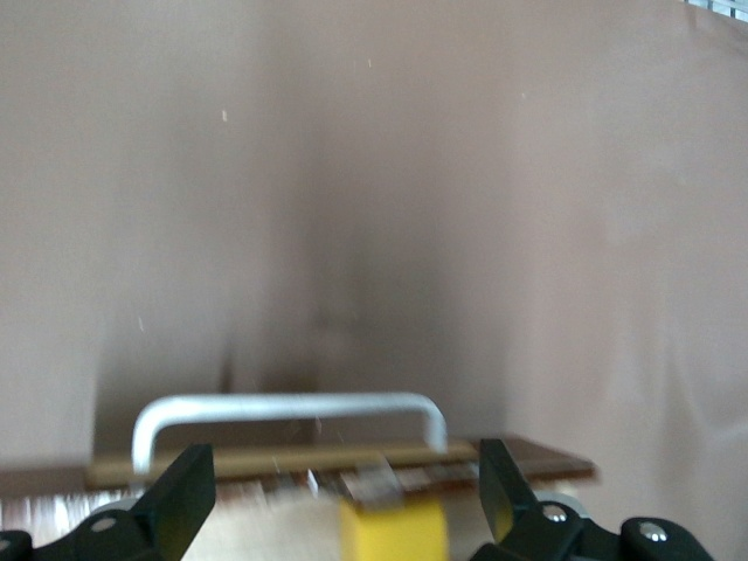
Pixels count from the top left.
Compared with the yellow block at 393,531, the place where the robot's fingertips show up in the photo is higher.
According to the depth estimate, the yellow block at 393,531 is 24.1 cm from the camera.
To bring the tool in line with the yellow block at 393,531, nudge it right.
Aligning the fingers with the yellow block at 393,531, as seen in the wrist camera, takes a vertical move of 7.6 cm down.
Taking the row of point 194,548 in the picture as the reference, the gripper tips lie above it.
